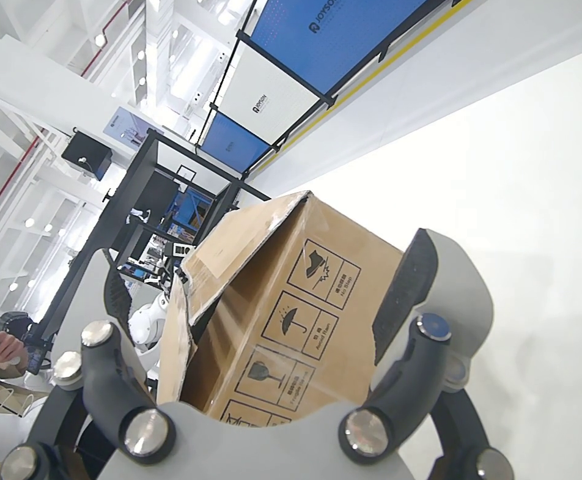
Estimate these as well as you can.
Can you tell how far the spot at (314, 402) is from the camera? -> 194 mm
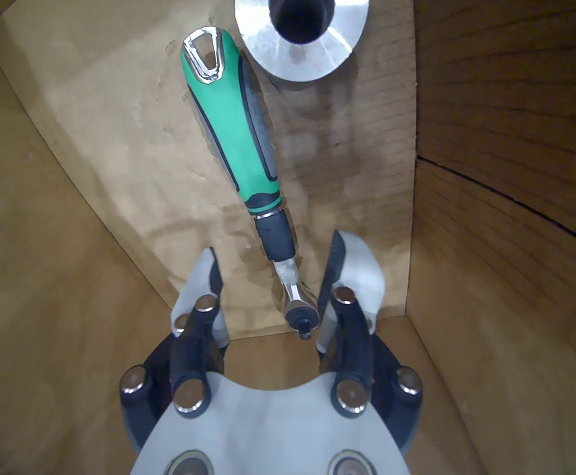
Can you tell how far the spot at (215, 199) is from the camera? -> 151 mm
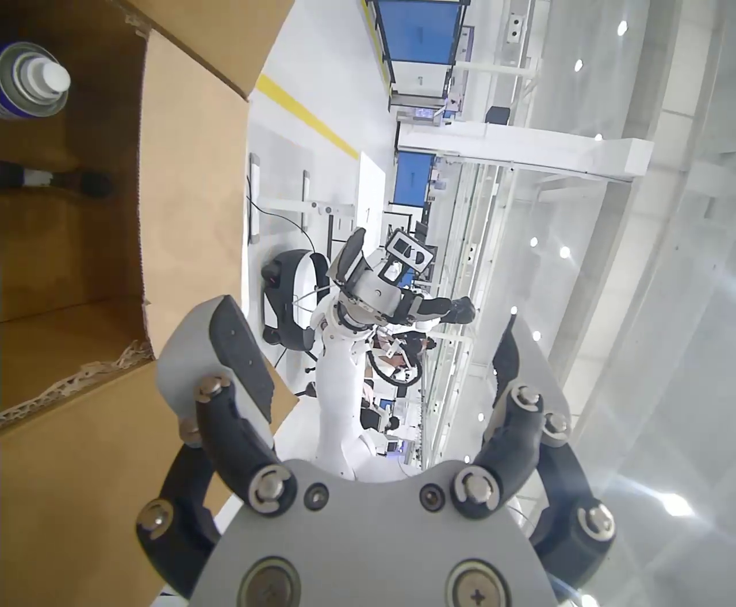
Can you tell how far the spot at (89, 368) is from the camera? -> 171 mm
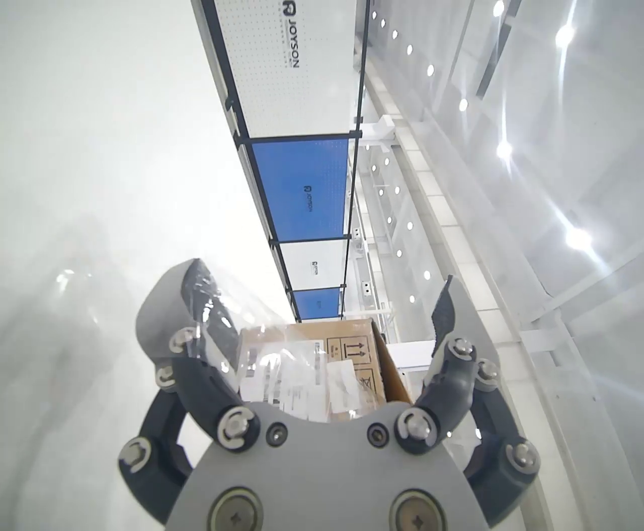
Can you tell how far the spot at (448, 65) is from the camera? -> 5033 mm
